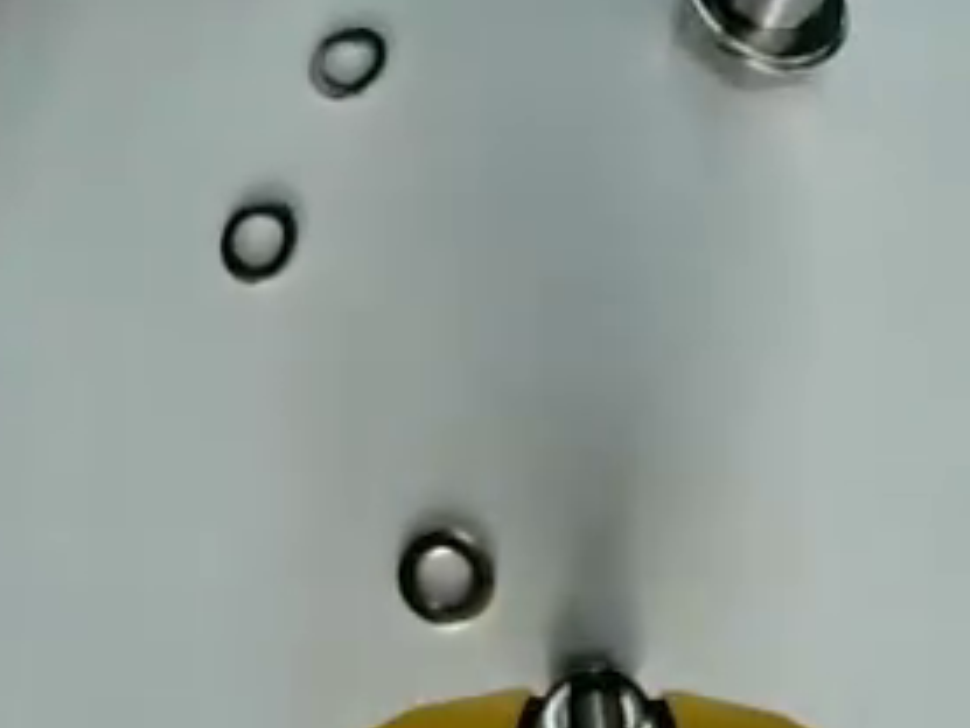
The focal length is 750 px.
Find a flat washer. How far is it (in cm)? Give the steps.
Location: (446, 572)
Opposite edges: (400, 577), (492, 577)
Size in pixels = 492 − 400 = 92 px
True size ≈ 1.8 cm
Depth = focal length × true size ÷ size in pixels = 750 × 1.8 ÷ 92 = 14.7 cm
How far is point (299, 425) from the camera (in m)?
0.15
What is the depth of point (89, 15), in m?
0.16
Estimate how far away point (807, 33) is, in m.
0.14
